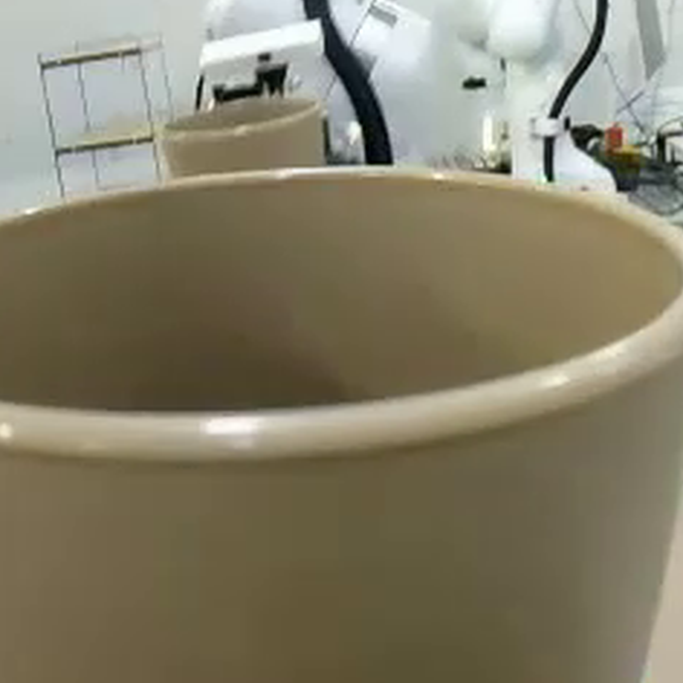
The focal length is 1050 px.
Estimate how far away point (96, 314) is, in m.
0.125
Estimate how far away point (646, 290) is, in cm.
9.2
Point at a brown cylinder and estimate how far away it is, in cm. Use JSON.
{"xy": [261, 131], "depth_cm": 50.1}
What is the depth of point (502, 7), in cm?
172.9
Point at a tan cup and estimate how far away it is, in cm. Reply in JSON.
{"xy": [273, 478], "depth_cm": 6.1}
